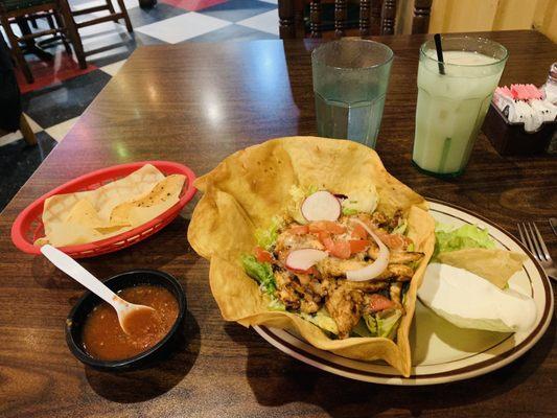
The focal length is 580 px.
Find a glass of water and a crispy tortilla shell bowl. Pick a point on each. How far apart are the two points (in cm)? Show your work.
Glass of water: pixel (350, 88), depth ≈ 65.7 cm
Crispy tortilla shell bowl: pixel (268, 198), depth ≈ 58.8 cm
Offset across the image ≈ 15.5 cm
Depth offset = 65.7 − 58.8 = 6.9 cm
Total distance = √(offset across the image² + depth offset²) = √(15.5² + 6.9²) = 17.0 cm
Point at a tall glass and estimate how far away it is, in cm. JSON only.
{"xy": [454, 100], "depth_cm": 60.5}
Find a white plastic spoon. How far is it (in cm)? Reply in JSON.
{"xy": [95, 286], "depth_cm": 50.5}
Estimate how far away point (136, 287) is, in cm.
52.0
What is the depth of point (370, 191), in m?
0.56
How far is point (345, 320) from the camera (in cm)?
46.4
